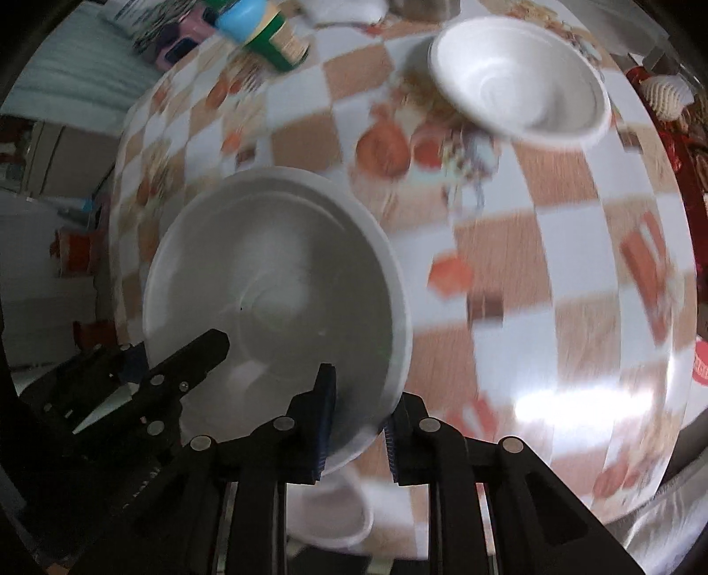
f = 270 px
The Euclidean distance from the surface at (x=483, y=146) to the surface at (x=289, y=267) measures 0.143 m.
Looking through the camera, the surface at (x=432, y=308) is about 0.161 m away.
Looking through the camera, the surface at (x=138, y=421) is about 0.089 m away.
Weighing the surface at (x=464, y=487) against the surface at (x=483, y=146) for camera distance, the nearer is the surface at (x=464, y=487).
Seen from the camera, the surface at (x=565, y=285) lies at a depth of 0.133 m.
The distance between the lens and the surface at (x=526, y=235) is 0.139 m.
